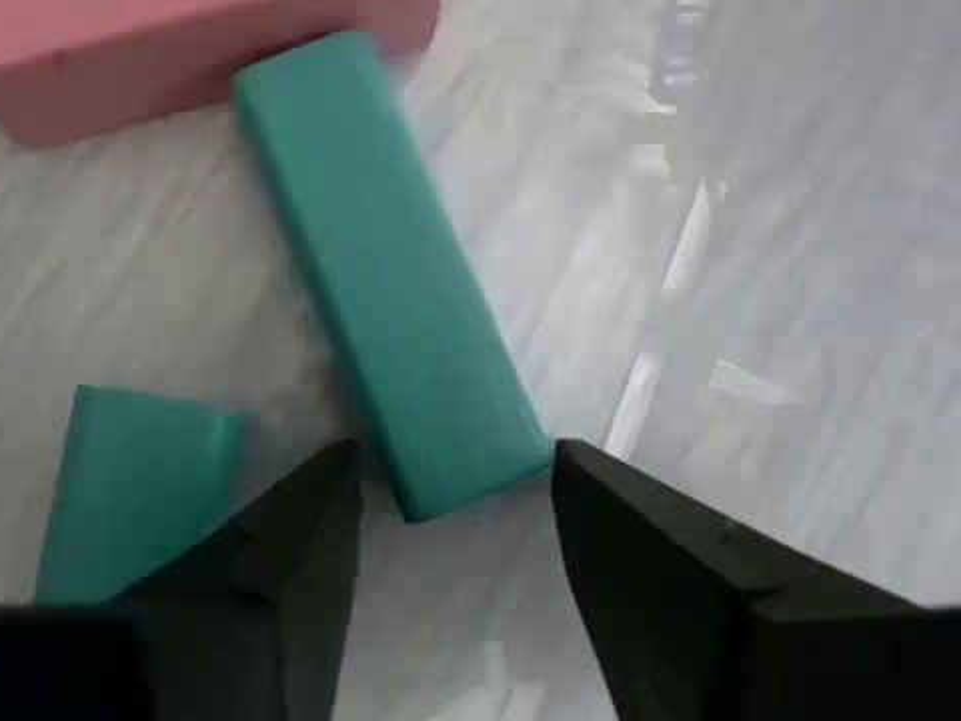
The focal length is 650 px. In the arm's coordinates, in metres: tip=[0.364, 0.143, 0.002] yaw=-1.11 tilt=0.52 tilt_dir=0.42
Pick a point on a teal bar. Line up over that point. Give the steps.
Teal bar: at (387, 281)
Spot straight below the gripper: (450, 475)
Error right in the image ≈ -0.011 m
Error up in the image ≈ 0.030 m
Image right, in the arm's axes = (cos(yaw), sin(yaw)) = (cos(-1.11), sin(-1.11)) = (0.445, -0.896)
Image up, in the arm's axes = (-sin(yaw), cos(yaw)) = (0.896, 0.445)
Move = error right * image right + error up * image up = -0.011 * (0.445, -0.896) + 0.030 * (0.896, 0.445) = (0.022, 0.023) m
New position = tip + move = (0.364, 0.143) + (0.022, 0.023) = (0.386, 0.166) m
Length of the move = sqrt(0.022^2 + 0.023^2) = 0.032 m
Lined up before the move (within 0.02 m)? 0.032 >= 0.02, so no
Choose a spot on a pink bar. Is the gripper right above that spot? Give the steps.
Pink bar: at (167, 49)
Spot straight below the gripper: (450, 475)
Error right in the image ≈ -0.044 m
Error up in the image ≈ 0.063 m
Image right, in the arm's axes = (cos(yaw), sin(yaw)) = (cos(-1.11), sin(-1.11)) = (0.445, -0.896)
Image up, in the arm's axes = (-sin(yaw), cos(yaw)) = (0.896, 0.445)
Move = error right * image right + error up * image up = -0.044 * (0.445, -0.896) + 0.063 * (0.896, 0.445) = (0.037, 0.067) m
New position = tip + move = (0.364, 0.143) + (0.037, 0.067) = (0.401, 0.210) m
Length of the move = sqrt(0.037^2 + 0.067^2) = 0.077 m
Lined up (within 0.02 m)? 0.077 >= 0.02, so no
